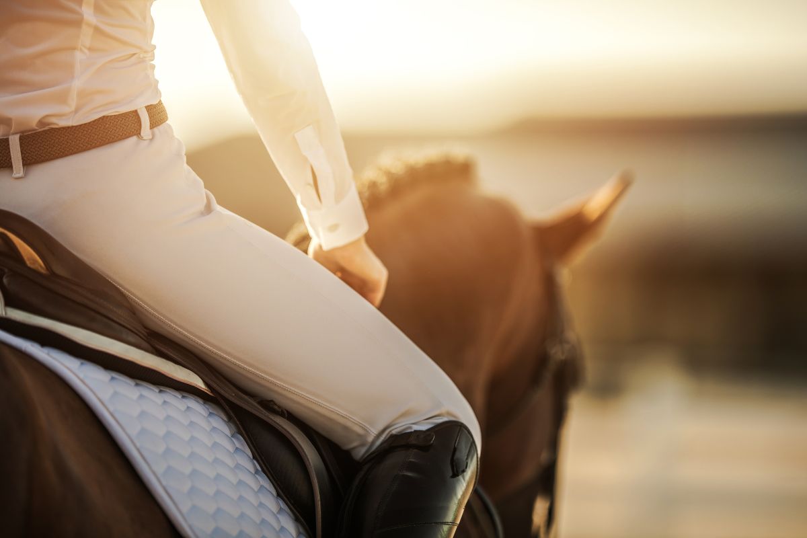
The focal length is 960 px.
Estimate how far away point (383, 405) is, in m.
1.246
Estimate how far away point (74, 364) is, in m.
1.092
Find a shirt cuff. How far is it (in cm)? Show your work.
Location: (337, 221)
Endpoints: (309, 233), (363, 210)
Size in the image = sqrt((363 - 309)^2 + (233 - 210)^2) = 59 px
Actual size ≈ 8.0 cm
Depth = focal length * actual size / size in the image = 960 * 8.0 / 59 = 130.2 cm
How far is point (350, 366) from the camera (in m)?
1.228
